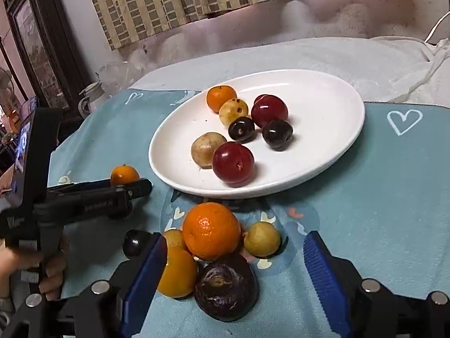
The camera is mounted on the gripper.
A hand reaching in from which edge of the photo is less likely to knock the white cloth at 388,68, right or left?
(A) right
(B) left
B
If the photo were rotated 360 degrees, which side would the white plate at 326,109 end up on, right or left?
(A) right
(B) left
A
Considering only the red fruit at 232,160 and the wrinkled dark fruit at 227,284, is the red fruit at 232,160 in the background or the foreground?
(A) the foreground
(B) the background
B
